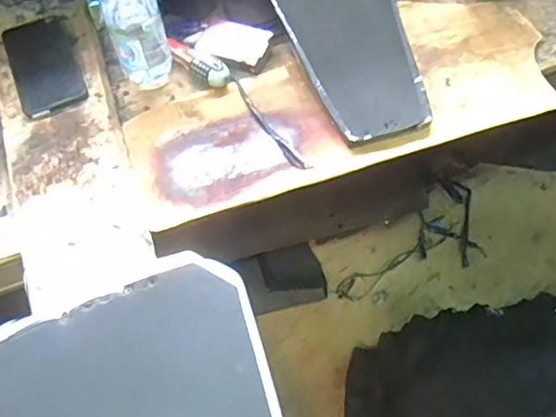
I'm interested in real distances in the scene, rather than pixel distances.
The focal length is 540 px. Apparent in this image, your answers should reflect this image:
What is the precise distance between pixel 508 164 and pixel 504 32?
0.873 m

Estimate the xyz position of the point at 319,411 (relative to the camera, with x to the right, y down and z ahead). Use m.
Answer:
(0.097, 0.464, 1.276)

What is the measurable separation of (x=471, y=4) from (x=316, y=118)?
0.320 m

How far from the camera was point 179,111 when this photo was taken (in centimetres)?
67.5

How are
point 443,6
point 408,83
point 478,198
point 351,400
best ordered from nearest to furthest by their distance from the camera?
1. point 408,83
2. point 443,6
3. point 351,400
4. point 478,198

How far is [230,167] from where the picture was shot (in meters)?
0.634

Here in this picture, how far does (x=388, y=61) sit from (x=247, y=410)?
43.5 cm

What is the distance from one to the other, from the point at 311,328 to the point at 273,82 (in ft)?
2.638

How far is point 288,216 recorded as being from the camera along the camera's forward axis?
1.412m

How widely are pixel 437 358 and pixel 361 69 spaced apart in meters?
0.531

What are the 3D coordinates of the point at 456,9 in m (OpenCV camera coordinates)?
(0.264, -0.293, 0.757)

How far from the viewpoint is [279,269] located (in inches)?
54.69

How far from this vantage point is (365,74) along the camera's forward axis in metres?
0.653

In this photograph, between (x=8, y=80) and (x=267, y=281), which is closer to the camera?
(x=8, y=80)

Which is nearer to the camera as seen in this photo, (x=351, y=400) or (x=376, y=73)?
(x=376, y=73)

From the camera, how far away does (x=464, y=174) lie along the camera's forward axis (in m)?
1.511

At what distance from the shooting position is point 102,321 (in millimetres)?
523

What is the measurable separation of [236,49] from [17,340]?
1.379 feet

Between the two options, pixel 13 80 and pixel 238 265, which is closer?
pixel 13 80

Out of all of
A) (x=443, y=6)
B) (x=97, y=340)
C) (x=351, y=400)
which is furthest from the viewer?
(x=351, y=400)

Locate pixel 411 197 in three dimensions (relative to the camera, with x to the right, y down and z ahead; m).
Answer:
(0.357, -0.030, 1.419)

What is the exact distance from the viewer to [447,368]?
91.2 cm

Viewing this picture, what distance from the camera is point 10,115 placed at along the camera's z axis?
66.2 centimetres
